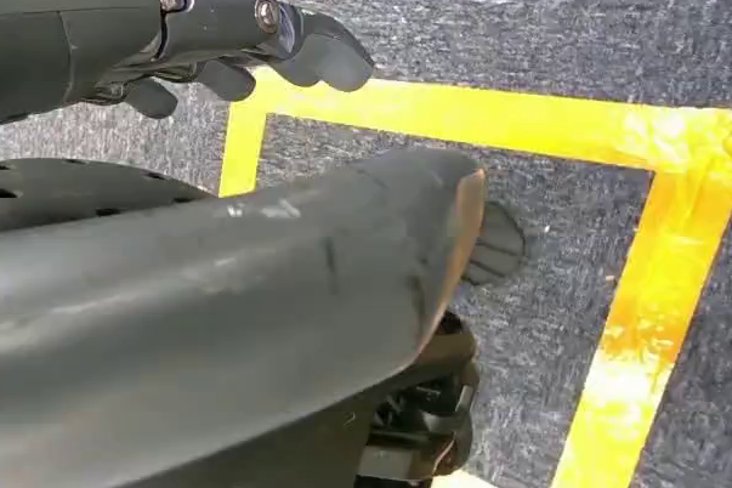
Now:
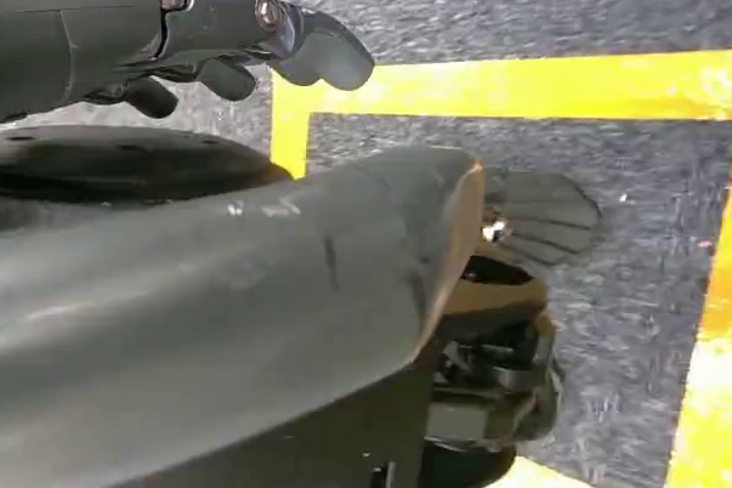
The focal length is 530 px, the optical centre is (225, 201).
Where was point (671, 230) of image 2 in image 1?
[584, 262]
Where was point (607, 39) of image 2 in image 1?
[550, 80]
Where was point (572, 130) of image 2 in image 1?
[510, 161]
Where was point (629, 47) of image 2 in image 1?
[568, 91]
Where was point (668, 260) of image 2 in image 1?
[578, 288]
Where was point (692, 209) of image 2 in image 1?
[603, 245]
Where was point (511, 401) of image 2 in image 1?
[434, 444]
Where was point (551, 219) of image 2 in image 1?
[482, 242]
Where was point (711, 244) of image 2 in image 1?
[615, 278]
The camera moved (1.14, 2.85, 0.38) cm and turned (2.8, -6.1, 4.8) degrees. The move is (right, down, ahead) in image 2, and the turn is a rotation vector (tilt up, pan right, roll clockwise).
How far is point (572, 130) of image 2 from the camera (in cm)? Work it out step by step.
Match in image 1: (510, 161)
Lens distortion: small
Corrected for the turn = (510, 161) rotated by (-2.8, 6.1, -4.8) degrees = (582, 158)
Shift in y = 158 − 130 = 28 px
Pixels from centre = 158 − 201 = -43 px
Depth = (focal length × move down − pixels from centre × move ahead) / shift = (530 × 2.85 − (-43) × 0.38) / 28 = (1510.5 − (-16.34)) / 28 = 1526.84 / 28 = 54.5 cm
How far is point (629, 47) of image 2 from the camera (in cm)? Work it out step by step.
Match in image 1: (568, 91)
Lens distortion: small
Corrected for the turn = (568, 91) rotated by (-2.8, 6.1, -4.8) degrees = (639, 78)
Shift in y = 78 − 47 = 31 px
Pixels from centre = 78 − 201 = -123 px
Depth = (focal length × move down − pixels from centre × move ahead) / shift = (530 × 2.85 − (-123) × 0.38) / 31 = (1510.5 − (-46.74)) / 31 = 1557.24 / 31 = 50.2 cm
